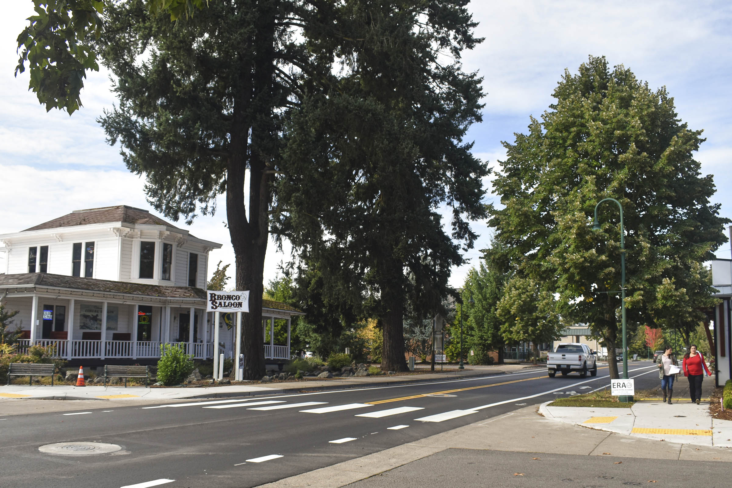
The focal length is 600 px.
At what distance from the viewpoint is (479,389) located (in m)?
25.0

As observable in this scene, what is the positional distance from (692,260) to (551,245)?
445 cm

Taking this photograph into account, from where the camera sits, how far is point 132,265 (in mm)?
31719

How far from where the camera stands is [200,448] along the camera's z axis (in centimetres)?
974

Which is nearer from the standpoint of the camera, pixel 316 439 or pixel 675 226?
pixel 316 439

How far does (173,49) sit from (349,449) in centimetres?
1772

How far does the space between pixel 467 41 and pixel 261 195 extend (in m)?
14.5

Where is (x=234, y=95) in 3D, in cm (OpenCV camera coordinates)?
(-557, -628, 2548)

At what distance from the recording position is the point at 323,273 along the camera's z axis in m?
27.0

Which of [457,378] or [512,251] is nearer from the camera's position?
[512,251]

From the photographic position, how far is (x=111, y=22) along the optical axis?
23.3m

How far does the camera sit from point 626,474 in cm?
827

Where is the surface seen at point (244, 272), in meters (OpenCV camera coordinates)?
(-5.26, 1.25, 26.06)

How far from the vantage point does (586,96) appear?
885 inches

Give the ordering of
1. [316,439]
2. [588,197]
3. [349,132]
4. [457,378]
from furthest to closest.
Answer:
[457,378] > [349,132] > [588,197] > [316,439]

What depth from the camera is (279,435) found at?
11.2m

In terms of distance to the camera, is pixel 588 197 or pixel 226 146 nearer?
pixel 588 197

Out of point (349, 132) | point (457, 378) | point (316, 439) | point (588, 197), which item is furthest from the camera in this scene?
point (457, 378)

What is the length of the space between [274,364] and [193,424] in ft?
78.1

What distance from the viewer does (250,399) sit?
62.0ft

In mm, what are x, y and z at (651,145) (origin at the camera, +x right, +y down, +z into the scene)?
(9561, -3313, 20156)

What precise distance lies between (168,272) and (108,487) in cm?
2709

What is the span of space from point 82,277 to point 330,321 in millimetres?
15812
